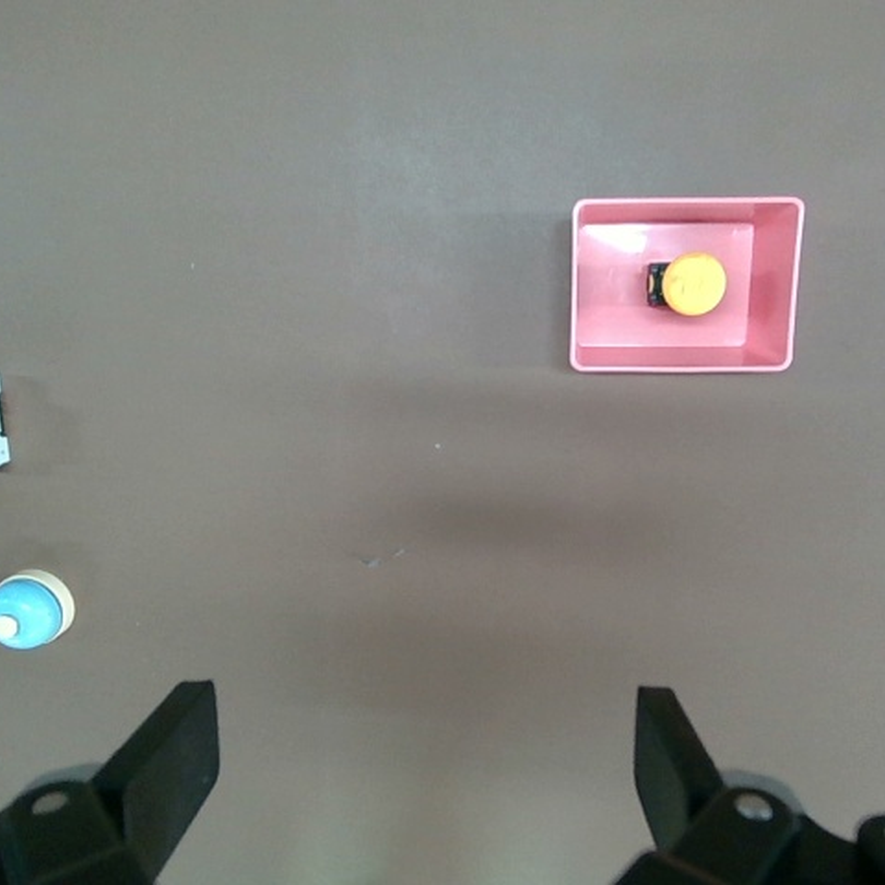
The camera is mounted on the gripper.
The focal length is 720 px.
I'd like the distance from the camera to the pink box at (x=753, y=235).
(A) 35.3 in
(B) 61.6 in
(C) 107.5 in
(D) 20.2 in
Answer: (D) 20.2 in
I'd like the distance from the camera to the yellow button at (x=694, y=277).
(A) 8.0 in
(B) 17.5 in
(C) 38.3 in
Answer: (B) 17.5 in
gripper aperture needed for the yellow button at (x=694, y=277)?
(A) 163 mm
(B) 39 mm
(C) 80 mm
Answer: (B) 39 mm
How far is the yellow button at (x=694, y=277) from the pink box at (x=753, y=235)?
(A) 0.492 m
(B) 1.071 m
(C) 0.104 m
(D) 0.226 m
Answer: (C) 0.104 m
